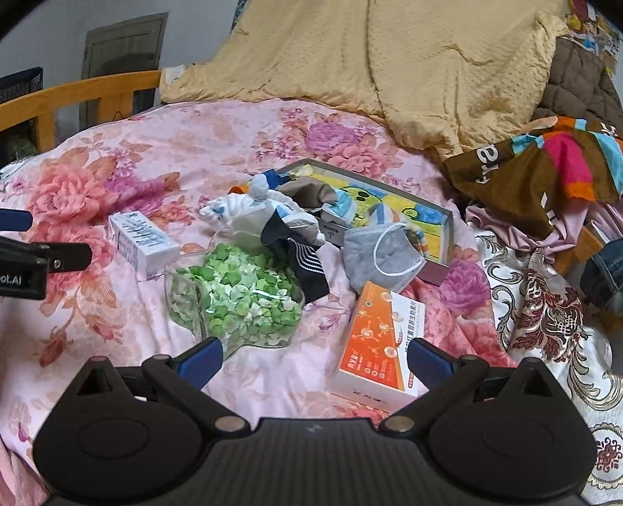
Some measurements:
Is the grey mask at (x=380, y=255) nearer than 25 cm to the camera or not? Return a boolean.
false
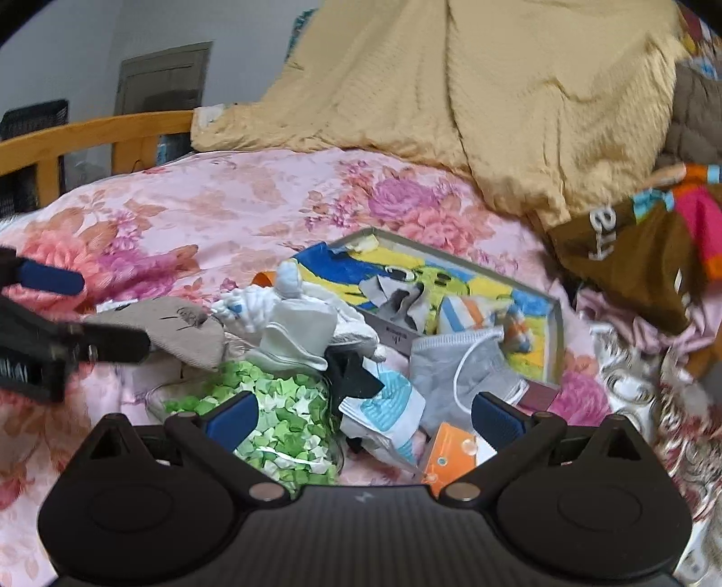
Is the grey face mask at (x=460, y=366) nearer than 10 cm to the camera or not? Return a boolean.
false
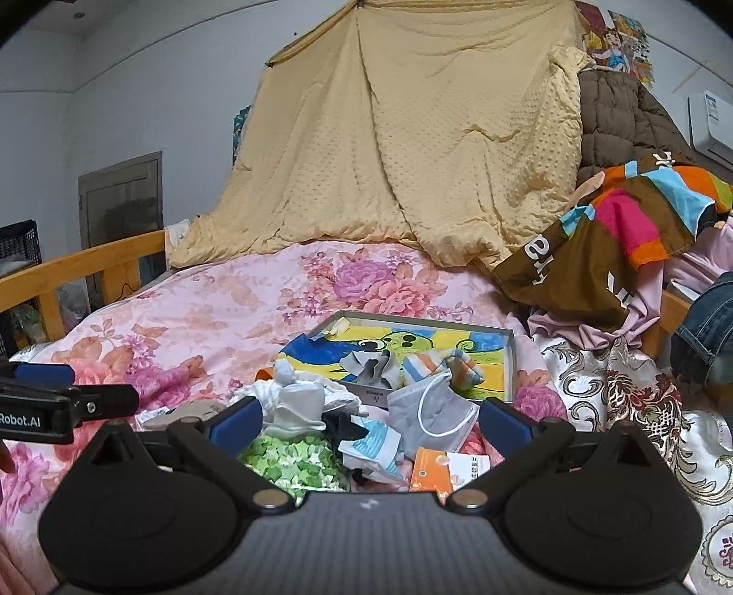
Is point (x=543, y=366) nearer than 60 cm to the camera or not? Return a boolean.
true
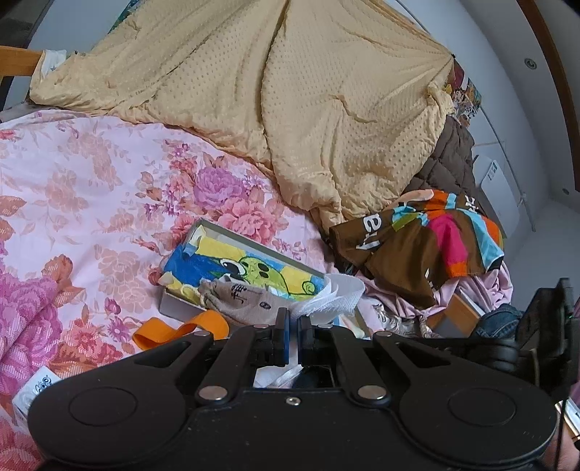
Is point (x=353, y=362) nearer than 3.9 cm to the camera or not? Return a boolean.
false
